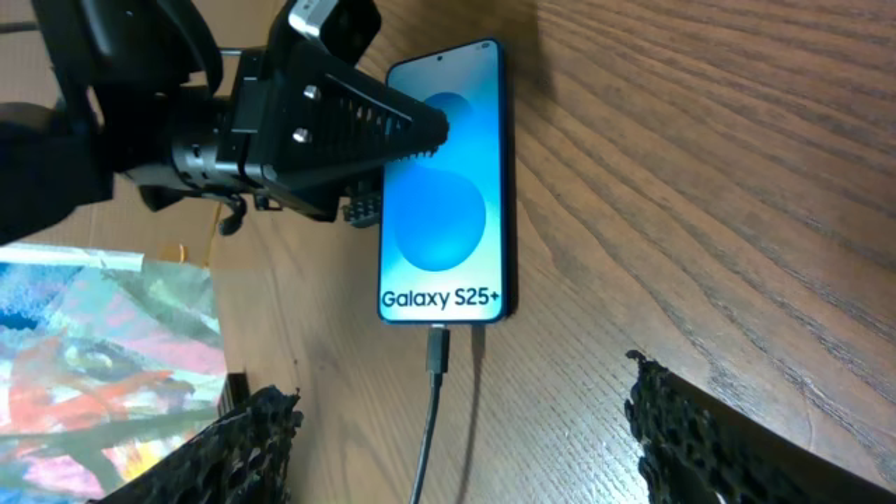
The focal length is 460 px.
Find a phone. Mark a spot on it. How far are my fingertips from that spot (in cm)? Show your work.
Where the fingertips would meet: pixel (442, 416), depth ≈ 9.5 cm
Phone: pixel (447, 196), depth ≈ 25.0 cm
Forward = object depth - fingertip depth = 25.0 - 9.5 = 15.5 cm
Right of the fingertips ≈ 0.2 cm
Down from the fingertips ≈ -6.4 cm
Total distance = √(forward² + right² + down²) = √(15.5² + 0.2² + (-6.4)²) = 16.8 cm
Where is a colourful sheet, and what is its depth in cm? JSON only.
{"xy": [97, 336], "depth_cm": 86.0}
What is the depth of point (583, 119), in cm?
20.5
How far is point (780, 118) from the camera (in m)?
0.143
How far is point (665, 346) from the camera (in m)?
0.163
